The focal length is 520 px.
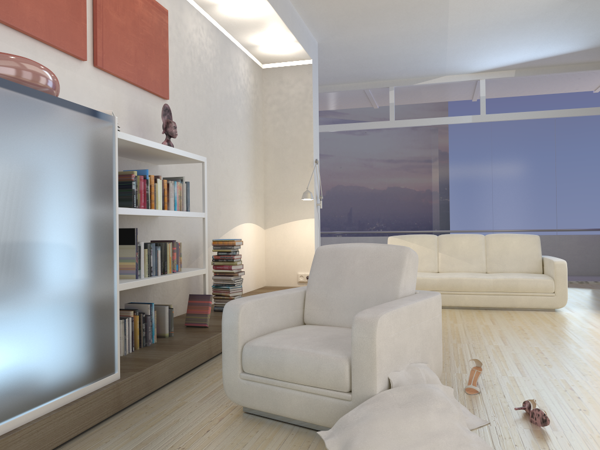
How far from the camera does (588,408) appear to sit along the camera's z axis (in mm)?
2687

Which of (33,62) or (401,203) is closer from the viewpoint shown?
(33,62)

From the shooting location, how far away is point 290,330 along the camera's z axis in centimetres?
286

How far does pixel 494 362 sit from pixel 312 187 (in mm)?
3886

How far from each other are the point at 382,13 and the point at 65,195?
513 centimetres

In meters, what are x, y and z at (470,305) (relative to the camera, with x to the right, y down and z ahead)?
(1.95, 0.92, 5.94)

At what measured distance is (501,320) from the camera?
5.25 metres

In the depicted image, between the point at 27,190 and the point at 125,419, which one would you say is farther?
the point at 125,419

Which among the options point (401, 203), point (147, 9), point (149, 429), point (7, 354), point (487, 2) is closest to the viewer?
point (7, 354)

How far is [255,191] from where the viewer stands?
6.86 metres

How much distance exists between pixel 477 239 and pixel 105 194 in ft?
16.6

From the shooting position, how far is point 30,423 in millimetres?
2132

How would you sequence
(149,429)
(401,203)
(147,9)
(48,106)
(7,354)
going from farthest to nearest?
(401,203)
(147,9)
(149,429)
(48,106)
(7,354)

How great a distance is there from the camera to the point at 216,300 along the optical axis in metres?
5.04

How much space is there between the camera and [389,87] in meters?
9.30

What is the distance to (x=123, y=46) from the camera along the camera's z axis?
155 inches

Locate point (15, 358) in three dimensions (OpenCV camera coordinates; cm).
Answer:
(-114, 54, 209)

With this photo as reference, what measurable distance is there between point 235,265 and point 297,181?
2.35m

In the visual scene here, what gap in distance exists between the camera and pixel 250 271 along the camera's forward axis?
6.63 metres

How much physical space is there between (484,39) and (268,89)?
10.3 ft

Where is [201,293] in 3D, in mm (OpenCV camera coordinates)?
(-998, 696, 5252)

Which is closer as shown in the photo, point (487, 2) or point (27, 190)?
point (27, 190)

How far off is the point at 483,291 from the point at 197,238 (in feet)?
10.6
